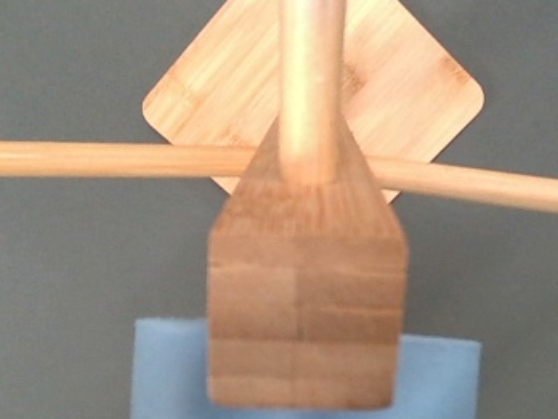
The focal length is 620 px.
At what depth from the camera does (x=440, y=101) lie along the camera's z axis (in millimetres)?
399

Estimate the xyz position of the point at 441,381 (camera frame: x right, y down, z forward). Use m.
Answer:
(0.034, 0.036, 0.125)

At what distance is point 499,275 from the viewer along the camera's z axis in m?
0.431

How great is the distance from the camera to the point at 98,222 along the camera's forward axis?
436 mm

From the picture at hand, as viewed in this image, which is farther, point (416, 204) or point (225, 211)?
point (416, 204)

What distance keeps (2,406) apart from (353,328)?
470 millimetres

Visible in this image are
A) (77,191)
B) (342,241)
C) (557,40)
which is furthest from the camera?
(77,191)

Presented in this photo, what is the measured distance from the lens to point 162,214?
432 millimetres

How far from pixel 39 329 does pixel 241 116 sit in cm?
21.6

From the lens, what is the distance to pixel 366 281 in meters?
0.078

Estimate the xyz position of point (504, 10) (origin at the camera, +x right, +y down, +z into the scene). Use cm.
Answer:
(14.3, -12.6, 39.2)

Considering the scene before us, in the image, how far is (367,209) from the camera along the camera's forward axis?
91mm

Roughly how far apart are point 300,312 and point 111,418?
0.438 m

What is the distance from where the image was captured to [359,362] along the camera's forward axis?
0.080m

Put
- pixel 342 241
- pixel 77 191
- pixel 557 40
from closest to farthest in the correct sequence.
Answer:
pixel 342 241 → pixel 557 40 → pixel 77 191

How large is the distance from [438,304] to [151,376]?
345 millimetres

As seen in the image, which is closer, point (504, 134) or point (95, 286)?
point (504, 134)

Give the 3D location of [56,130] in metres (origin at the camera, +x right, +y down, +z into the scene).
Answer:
(-0.147, -0.051, 0.422)

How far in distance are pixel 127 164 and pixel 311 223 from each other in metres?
0.109

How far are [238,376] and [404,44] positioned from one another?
1.135 ft

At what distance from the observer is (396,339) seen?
3.14 inches

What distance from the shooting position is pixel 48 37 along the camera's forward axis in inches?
16.11

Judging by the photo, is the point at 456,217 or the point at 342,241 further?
the point at 456,217
